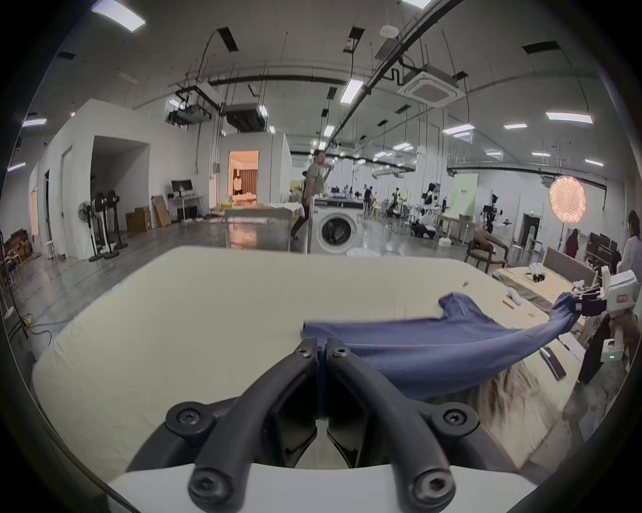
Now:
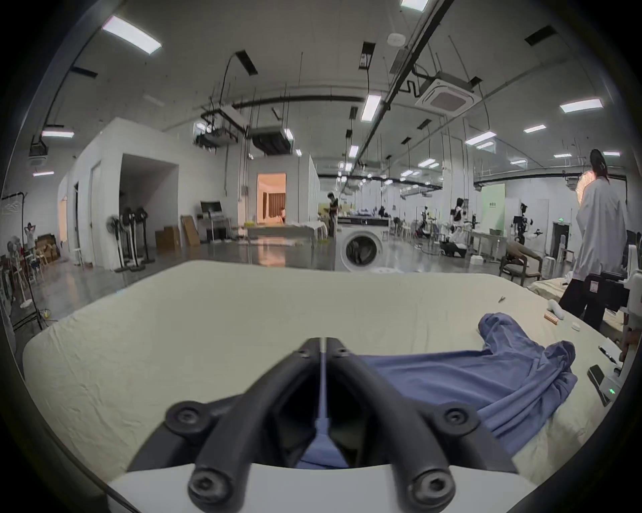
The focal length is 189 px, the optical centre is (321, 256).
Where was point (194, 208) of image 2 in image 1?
[165, 188]
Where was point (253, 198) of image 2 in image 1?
[224, 176]
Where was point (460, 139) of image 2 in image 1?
[437, 127]
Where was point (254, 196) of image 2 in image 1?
[225, 174]
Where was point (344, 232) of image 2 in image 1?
[321, 214]
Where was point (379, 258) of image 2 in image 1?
[352, 238]
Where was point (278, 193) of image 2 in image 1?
[249, 169]
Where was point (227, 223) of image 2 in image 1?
[198, 202]
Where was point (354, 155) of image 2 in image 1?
[329, 135]
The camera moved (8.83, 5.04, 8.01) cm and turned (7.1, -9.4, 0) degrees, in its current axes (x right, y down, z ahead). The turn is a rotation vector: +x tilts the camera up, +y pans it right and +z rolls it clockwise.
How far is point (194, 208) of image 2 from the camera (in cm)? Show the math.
In image 1: (165, 188)
Lens distortion: too large to triangulate
Depth by eye ~ 485.4 cm
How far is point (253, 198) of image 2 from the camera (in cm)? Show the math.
In image 1: (224, 176)
Lens distortion: too large to triangulate
Depth by eye ~ 672.4 cm
